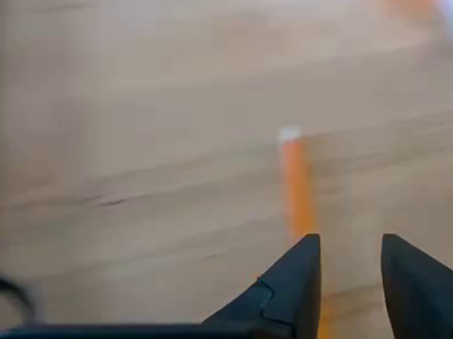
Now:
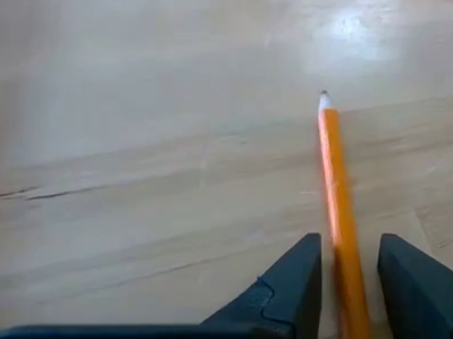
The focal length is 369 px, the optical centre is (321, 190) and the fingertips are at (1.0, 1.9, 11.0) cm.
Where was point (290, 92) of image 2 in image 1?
[283, 115]
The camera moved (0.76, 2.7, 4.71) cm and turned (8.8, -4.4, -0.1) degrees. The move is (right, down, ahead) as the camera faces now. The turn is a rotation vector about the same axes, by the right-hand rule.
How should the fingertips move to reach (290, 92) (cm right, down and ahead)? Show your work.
Match in image 1: (283, 115)
Lens distortion: small
Without the rotation = (283, 115) rotated by (-8.8, 4.4, 0.1) degrees = (312, 173)
Parallax in y = 173 - 92 = 81 px
Pixels from centre = 173 - 190 = -17 px
Depth = (focal length * move down - pixels from centre * move ahead) / parallax = (369 * 2.7 - (-17) * 4.71) / 81 = (996.3 - (-80.07)) / 81 = 1076.37 / 81 = 13.3 cm
Right of the camera = (x - centre x) * depth / focal length = (290 - 321) * 13.3 / 369 = -1.1 cm
Down from the camera = (y - centre y) * depth / focal length = (92 - 190) * 13.3 / 369 = -3.5 cm
From the fingertips = (right, down, depth) - fingertips = (-1.1, -3.5, 13.3) - (1.0, 1.9, 11.0) = (-2.1, -5.4, 2.3) cm
If I closed now, would that point be between the fingertips? no
